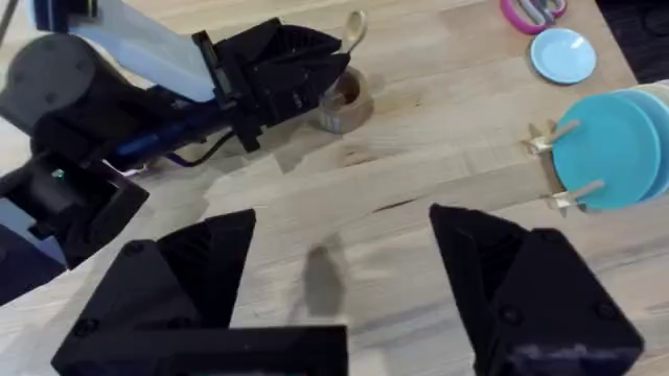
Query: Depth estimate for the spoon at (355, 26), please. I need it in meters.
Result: 0.338
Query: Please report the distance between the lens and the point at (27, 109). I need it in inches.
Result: 9.3
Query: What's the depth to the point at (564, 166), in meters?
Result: 0.420
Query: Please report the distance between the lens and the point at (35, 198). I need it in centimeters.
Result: 26.9
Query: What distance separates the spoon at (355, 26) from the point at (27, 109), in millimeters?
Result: 249
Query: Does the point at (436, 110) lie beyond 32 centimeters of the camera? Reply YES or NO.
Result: YES
